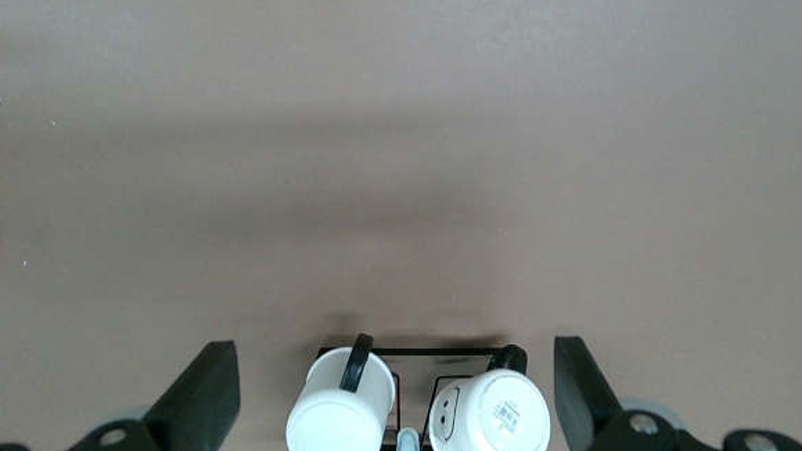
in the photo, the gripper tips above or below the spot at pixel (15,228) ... Below.
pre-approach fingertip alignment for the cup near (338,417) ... 7 cm left, 20 cm down.
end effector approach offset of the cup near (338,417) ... 28 cm.
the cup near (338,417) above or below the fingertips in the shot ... Below.
